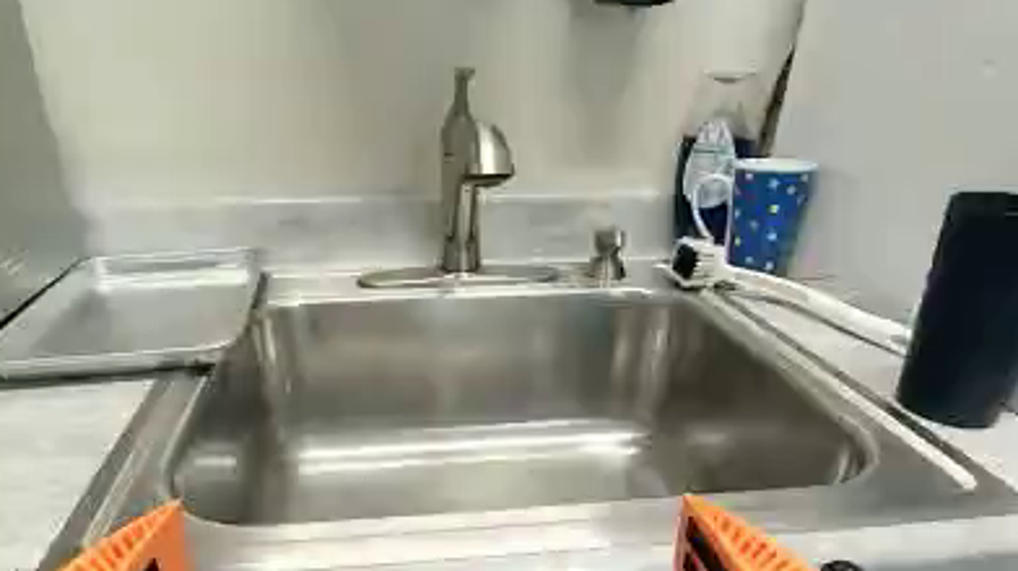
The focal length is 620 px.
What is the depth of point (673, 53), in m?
0.804
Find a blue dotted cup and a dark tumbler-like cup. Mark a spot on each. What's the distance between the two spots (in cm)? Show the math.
Blue dotted cup: at (769, 188), depth ≈ 71.5 cm
Dark tumbler-like cup: at (1011, 247), depth ≈ 41.7 cm
Difference in the image plane ≈ 12.9 cm
Depth difference = 71.5 - 41.7 = 29.8 cm
Straight-line distance = √(difference in the image plane² + depth difference²) = √(12.9² + 29.8²) = 32.5 cm
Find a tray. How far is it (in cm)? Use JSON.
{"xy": [123, 312], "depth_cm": 70.4}
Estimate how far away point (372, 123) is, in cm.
80.5
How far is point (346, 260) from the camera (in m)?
0.854
